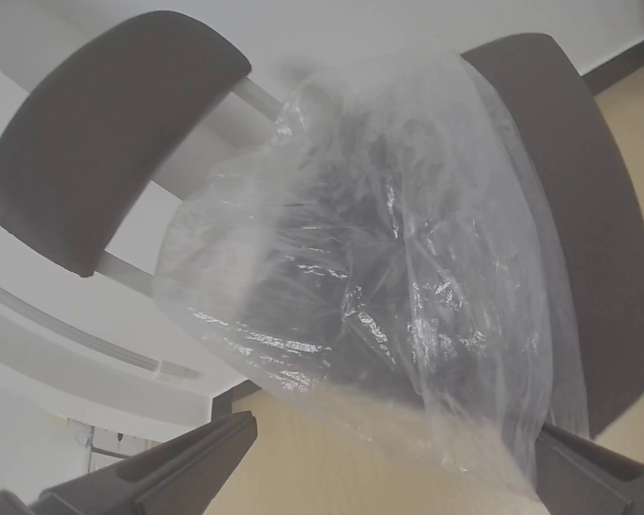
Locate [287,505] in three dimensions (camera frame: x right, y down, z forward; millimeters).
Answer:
(-135, 712, 613)

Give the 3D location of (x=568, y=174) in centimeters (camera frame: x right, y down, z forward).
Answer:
(13.2, -5.0, 10.9)

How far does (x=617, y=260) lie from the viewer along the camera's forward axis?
0.07 m

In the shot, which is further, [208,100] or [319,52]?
[319,52]

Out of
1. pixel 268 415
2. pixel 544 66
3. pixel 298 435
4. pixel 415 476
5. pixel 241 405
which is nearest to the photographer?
pixel 544 66

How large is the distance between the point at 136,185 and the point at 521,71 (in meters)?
0.40

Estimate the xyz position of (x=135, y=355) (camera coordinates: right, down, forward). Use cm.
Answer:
(-60.3, 29.2, 76.6)

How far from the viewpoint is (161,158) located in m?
0.30

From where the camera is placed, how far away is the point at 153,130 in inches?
11.20

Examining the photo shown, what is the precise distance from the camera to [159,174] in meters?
0.41

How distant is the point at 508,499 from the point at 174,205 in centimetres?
75.5

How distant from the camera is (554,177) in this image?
11.5 cm

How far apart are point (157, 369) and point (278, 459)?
19.05 inches

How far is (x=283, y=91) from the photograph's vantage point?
0.57 m

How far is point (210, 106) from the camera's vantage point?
0.34 meters

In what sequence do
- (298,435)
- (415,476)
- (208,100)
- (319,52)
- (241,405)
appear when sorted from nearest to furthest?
(208,100), (415,476), (319,52), (298,435), (241,405)

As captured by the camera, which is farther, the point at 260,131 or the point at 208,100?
the point at 260,131

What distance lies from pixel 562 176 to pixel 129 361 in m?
1.07

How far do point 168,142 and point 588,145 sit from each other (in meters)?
0.39

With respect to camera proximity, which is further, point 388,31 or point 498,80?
point 388,31

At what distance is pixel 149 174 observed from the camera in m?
0.29

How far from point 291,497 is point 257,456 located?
22.3cm

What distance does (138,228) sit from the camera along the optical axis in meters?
0.47
